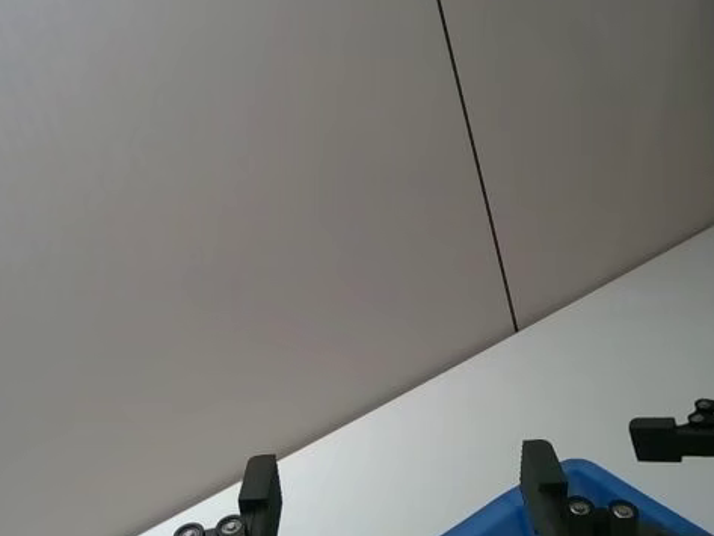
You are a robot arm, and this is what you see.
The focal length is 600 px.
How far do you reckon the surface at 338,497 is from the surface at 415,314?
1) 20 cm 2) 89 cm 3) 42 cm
1
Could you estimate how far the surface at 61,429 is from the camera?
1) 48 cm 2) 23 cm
1
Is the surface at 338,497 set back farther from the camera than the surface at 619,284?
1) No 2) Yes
1
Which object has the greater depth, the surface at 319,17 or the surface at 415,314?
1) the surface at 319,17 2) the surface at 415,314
2
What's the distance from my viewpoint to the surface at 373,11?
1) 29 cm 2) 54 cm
2
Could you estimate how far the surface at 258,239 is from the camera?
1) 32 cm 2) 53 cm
2
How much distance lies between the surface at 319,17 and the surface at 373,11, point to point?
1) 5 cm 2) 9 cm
1
